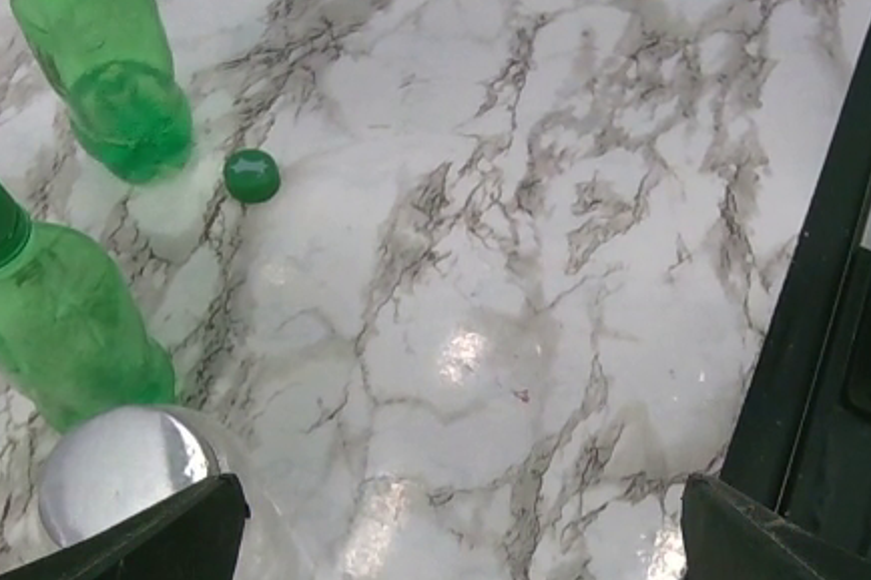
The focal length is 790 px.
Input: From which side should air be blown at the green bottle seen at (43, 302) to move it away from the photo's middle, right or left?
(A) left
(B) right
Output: B
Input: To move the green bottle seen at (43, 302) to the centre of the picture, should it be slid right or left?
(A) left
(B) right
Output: B
